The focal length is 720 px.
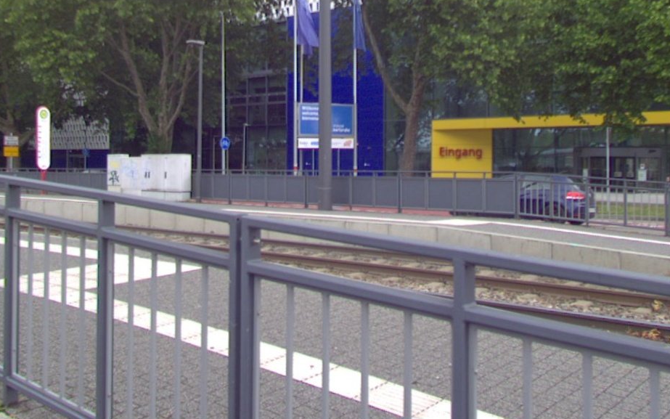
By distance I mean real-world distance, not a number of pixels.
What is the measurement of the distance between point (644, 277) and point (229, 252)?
20.8 ft

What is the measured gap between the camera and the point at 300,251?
13.3 meters

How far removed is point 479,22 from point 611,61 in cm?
585

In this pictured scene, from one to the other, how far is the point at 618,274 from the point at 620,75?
73.6ft

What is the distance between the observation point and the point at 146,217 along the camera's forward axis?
17583 mm

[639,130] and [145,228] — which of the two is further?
[639,130]

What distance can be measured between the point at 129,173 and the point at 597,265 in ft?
51.5

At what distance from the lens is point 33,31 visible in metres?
35.5

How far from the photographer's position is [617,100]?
31896mm

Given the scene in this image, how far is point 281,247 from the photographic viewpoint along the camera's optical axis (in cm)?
1370

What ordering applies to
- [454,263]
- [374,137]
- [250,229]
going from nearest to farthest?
[454,263]
[250,229]
[374,137]

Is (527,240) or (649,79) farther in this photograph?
(649,79)

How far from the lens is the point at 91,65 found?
1422 inches

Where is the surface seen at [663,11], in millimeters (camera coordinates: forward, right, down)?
(27747, 12381, -7301)

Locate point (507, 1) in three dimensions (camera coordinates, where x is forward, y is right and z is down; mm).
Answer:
(29962, 7121, -8394)

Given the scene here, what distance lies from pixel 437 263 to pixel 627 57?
23.9 metres

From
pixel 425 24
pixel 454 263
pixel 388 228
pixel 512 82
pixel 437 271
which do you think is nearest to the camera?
pixel 437 271

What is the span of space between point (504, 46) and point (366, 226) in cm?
1951

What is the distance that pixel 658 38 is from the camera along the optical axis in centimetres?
2874

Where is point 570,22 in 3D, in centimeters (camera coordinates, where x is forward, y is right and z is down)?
(3437, 1109, -861)

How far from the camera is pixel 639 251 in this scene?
10.9 meters

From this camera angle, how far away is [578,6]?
31742 mm
